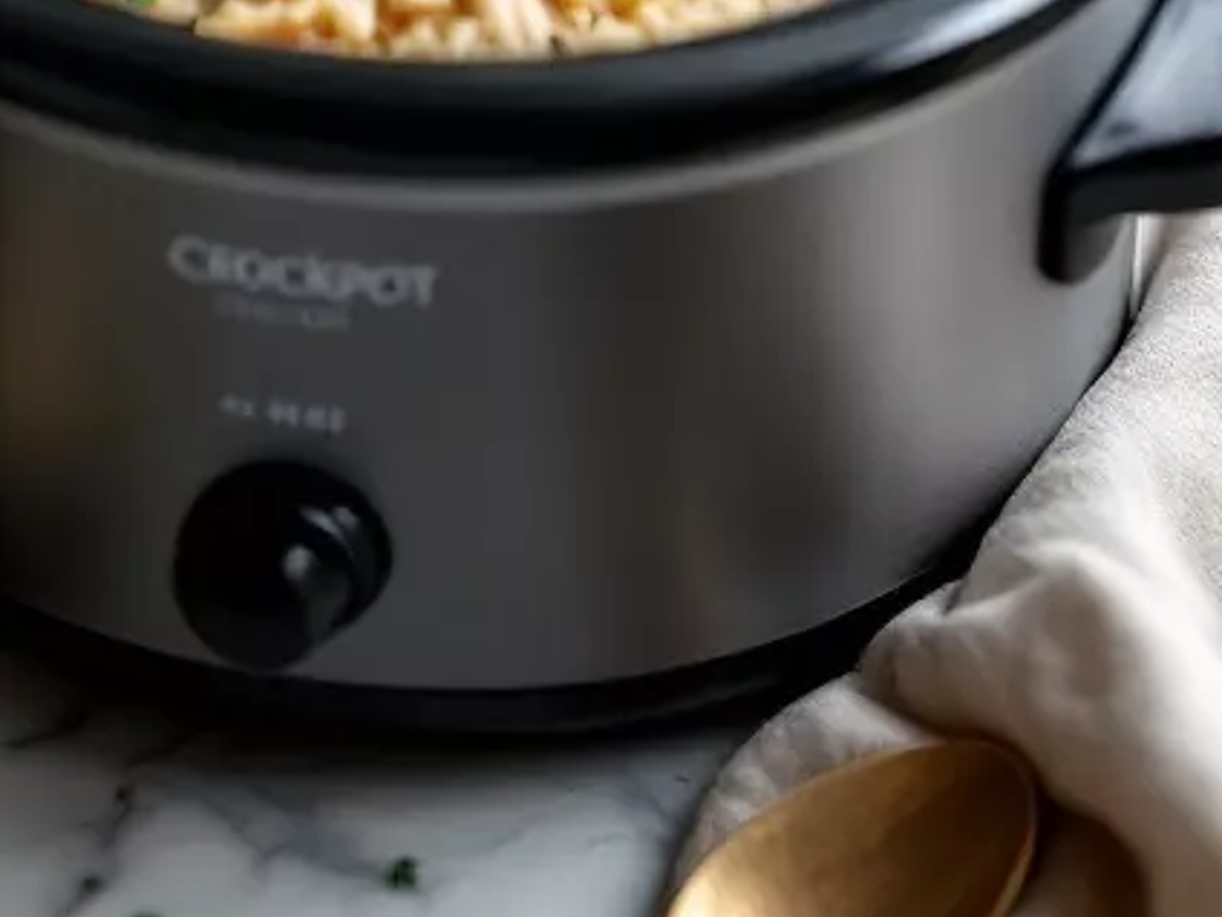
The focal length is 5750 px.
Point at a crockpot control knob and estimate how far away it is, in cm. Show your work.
Pixel: (278, 563)
Endpoints: (185, 618), (373, 506)
Apparent size = √((373 − 185)² + (618 − 506)²) = 219 px
Real size ≈ 4.0 cm
Depth = focal length × real size ÷ apparent size = 5750 × 4.0 ÷ 219 = 105.0 cm
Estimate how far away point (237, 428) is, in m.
1.056
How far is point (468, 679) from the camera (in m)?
1.084
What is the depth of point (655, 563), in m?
1.073
